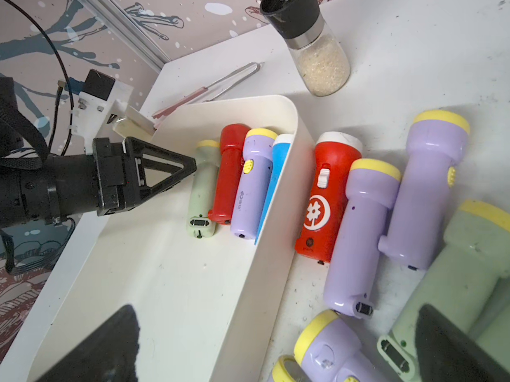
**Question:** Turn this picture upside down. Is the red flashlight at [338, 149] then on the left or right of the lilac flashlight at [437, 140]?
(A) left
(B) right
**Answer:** B

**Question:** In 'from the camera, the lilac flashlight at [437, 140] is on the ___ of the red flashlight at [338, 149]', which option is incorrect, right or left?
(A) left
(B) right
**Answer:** A

